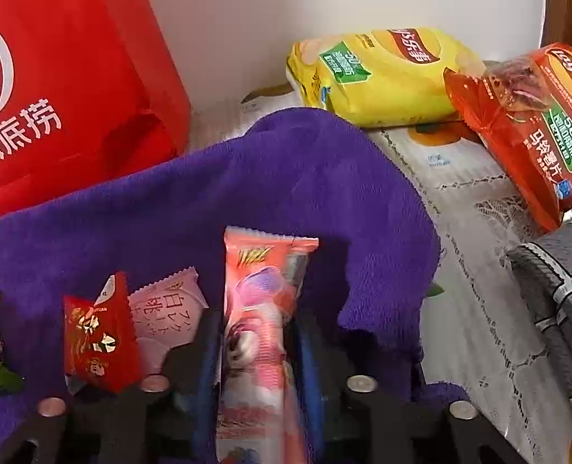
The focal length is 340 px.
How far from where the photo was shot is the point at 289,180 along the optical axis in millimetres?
183

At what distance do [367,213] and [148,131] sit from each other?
0.543 feet

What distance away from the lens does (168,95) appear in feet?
0.80

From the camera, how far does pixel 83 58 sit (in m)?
0.16

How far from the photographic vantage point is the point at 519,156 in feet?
0.54

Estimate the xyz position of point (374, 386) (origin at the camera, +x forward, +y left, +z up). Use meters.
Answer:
(0.079, -0.023, -0.039)

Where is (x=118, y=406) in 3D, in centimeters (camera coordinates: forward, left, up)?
(6.5, 3.8, -4.1)

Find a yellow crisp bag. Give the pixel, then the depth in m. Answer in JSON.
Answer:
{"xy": [383, 75], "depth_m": 0.218}

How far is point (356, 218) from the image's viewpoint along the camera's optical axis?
142mm

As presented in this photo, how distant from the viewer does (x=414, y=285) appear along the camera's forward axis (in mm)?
102

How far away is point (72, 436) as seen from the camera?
2.24 inches

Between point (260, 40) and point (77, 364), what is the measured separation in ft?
0.98

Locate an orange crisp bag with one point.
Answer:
[549,122]

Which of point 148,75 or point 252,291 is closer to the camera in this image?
point 252,291

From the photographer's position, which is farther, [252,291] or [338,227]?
[338,227]

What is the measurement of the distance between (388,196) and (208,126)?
0.21m

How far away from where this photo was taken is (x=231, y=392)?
9.1 cm

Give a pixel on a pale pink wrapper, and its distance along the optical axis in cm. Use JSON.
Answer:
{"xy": [168, 315], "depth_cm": 15.1}

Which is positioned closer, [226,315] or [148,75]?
[226,315]

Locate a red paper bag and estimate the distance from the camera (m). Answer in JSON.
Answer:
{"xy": [19, 78], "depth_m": 0.152}

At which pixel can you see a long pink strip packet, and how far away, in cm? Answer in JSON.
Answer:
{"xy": [259, 381], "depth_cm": 9.0}

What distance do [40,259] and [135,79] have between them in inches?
5.78
